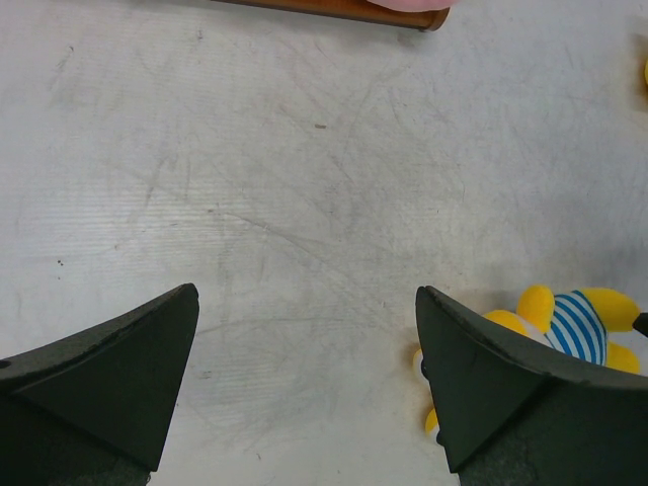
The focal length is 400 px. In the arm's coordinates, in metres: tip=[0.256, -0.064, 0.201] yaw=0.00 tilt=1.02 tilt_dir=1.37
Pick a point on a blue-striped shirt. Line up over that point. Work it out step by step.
Blue-striped shirt: pixel (577, 333)
Where the gripper would land: (246, 289)
Offset right in the picture ≈ 0.274 m
Offset up in the picture ≈ -0.035 m
Picture right, in the arm's axes = (cos(yaw), sin(yaw)) = (cos(0.00), sin(0.00)) = (1.000, 0.000)
Picture up, in the arm's axes = (-sin(yaw), cos(yaw)) = (0.000, 1.000)
Move = offset right × picture right + offset up × picture up = 0.274 × (1.000, 0.000) + (-0.035) × (0.000, 1.000) = (0.274, -0.035) m
Target = tip + move = (0.256, -0.064) + (0.274, -0.035) = (0.530, -0.099) m
Length of the move = √(0.274² + (-0.035)²) = 0.276 m
Lined up already (within 0.02 m)? 0.276 ≥ 0.02, so no
